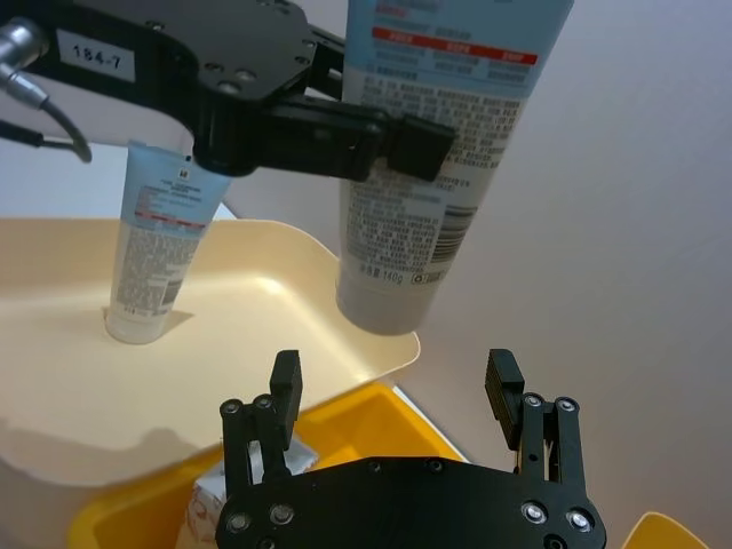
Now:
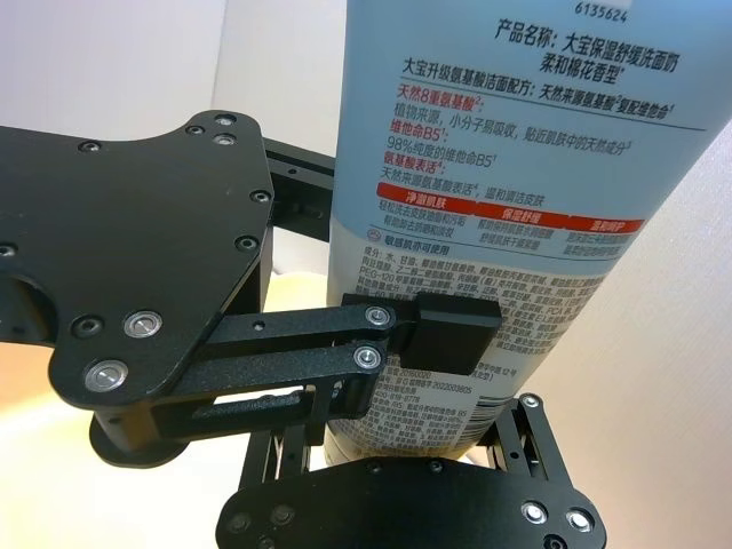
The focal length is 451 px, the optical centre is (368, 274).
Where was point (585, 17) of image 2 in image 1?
out of view
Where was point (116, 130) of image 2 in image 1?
hidden
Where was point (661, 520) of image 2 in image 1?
hidden
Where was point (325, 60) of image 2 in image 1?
hidden
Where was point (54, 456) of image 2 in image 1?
[36, 340]
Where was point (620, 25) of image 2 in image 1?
out of view
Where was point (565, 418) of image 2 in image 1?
hidden
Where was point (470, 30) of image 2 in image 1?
out of view
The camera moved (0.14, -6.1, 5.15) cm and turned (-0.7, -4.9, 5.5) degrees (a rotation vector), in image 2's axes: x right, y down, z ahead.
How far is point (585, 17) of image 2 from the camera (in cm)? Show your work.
Match in image 1: out of view, so can't triangulate
Depth ≈ 6.3 cm
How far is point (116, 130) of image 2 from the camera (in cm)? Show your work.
Match in image 1: hidden, so can't triangulate
Depth ≈ 59.7 cm
